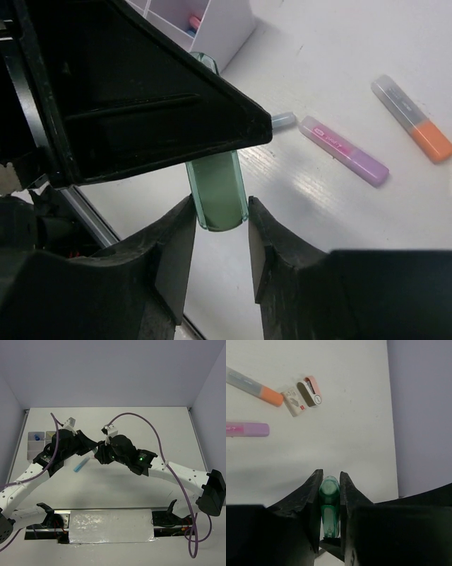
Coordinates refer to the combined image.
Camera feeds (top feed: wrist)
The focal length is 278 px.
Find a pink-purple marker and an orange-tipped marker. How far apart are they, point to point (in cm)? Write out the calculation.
Pink-purple marker: at (344, 151), depth: about 32.5 cm
Orange-tipped marker: at (413, 127), depth: about 30.8 cm
Gap in the image plane: about 7.6 cm
Depth gap = 32.5 - 30.8 = 1.7 cm
Total distance = sqrt(gap in the image plane^2 + depth gap^2) = sqrt(7.6^2 + 1.7^2) = 7.8 cm
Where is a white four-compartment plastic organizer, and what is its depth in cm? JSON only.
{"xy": [229, 28], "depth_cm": 37.0}
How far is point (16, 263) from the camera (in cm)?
3.4
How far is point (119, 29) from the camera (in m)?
0.10
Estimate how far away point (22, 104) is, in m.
0.08
